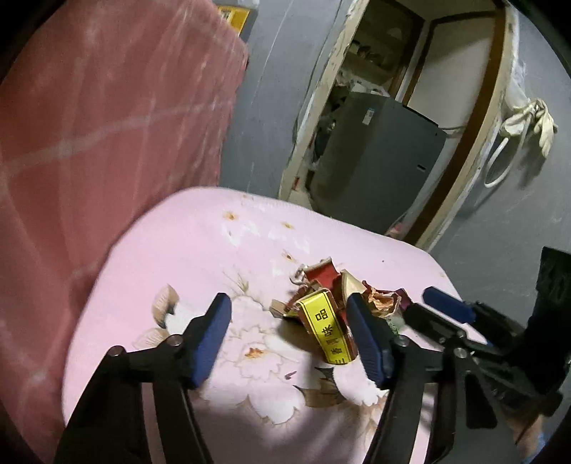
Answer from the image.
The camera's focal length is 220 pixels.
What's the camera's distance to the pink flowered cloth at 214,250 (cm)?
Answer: Depth: 18.7 centimeters.
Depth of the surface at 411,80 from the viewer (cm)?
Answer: Maybe 126.9 centimeters.
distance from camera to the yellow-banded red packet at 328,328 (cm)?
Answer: 12.1 centimeters.
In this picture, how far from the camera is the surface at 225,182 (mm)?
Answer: It's 666 millimeters away.
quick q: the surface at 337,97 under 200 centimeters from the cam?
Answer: Yes.
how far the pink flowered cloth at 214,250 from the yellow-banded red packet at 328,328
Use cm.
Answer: About 11.9 centimeters apart.
